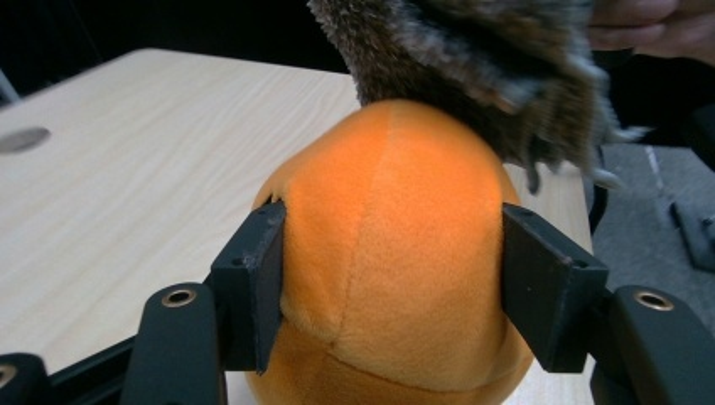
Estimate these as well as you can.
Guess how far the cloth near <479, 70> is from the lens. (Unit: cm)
11.5 cm.

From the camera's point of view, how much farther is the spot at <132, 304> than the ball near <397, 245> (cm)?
13.9 cm.

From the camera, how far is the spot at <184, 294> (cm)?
6.6 cm.

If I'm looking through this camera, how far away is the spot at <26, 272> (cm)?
24.0 cm.

